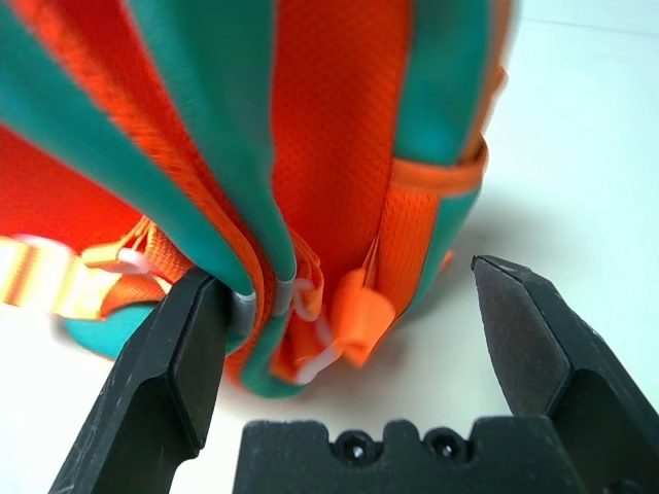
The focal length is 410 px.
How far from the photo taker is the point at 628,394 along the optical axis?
2.72 inches

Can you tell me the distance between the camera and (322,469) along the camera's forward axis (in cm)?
5.6

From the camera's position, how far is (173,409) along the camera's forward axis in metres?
0.082

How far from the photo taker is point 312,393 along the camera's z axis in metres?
0.213

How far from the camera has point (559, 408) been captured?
8.2 cm

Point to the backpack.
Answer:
(340,135)

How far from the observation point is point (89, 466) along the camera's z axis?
6.2 cm

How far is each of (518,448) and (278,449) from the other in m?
0.034

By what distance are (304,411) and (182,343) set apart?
0.457 feet

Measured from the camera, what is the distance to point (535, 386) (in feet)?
0.289

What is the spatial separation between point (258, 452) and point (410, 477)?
0.022 m

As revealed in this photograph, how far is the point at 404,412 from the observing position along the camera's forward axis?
20.4 cm

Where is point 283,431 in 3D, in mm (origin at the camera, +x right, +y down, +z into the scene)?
(-6, 28, 61)

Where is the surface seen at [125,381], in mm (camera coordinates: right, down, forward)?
(-37, 25, 76)
